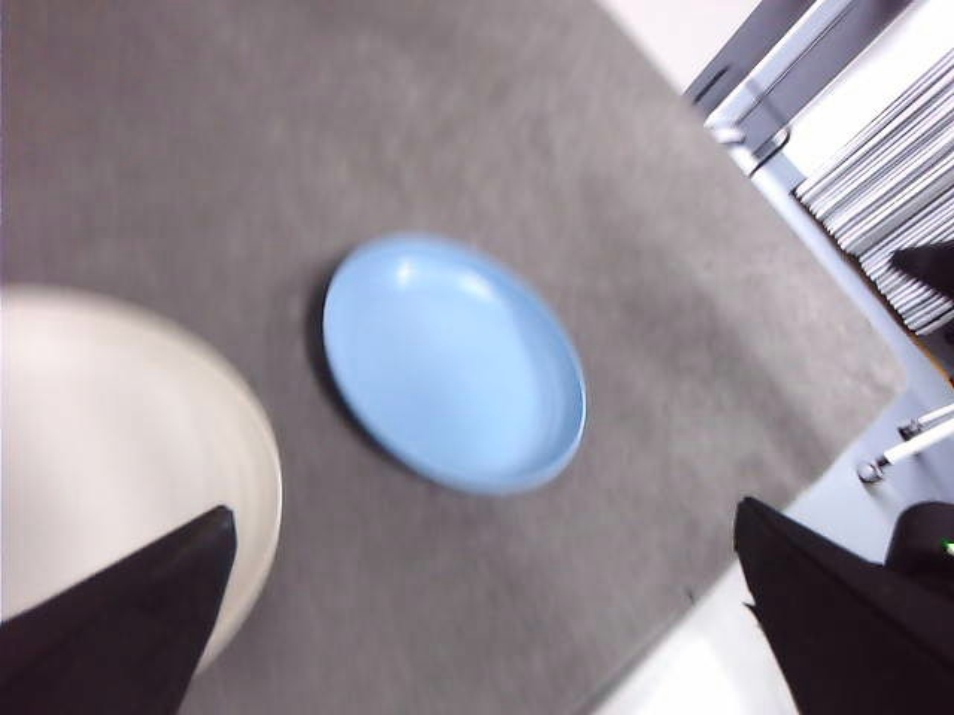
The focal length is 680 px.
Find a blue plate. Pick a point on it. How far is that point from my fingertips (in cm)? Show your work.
Where the fingertips would meet: at (493, 520), depth ~ 12.3 cm
Blue plate: at (450, 362), depth ~ 48.0 cm
Ahead = object depth - fingertip depth = 48.0 - 12.3 = 35.7 cm
Right of the fingertips ~ -2.8 cm
Down from the fingertips ~ -2.7 cm
Distance = sqrt(ahead**2 + right**2 + down**2) = sqrt(35.7**2 + (-2.8)**2 + (-2.7)**2) = 35.9 cm
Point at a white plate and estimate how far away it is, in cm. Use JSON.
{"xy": [121, 449], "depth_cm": 33.5}
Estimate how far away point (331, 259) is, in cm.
47.9
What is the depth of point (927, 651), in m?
0.075
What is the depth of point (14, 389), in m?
0.325
